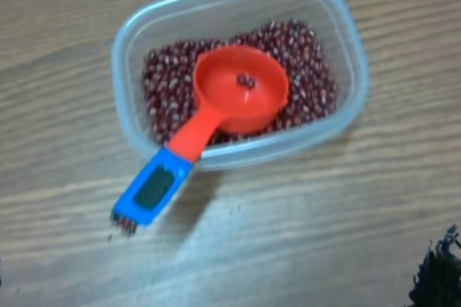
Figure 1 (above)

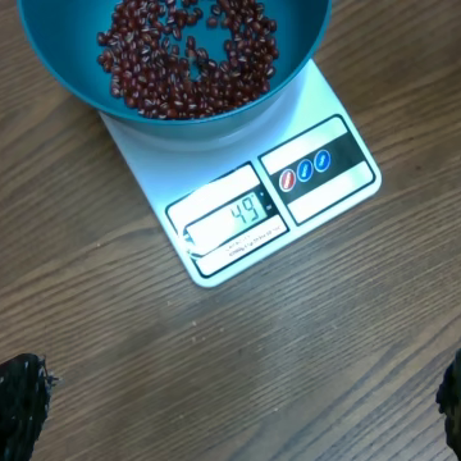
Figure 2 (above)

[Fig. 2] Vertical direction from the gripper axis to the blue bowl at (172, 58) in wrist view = up
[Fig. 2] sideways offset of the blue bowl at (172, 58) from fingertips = left 5 centimetres
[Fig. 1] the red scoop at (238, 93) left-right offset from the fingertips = right 2 centimetres
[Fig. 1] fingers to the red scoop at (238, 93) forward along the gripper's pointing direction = 22 centimetres
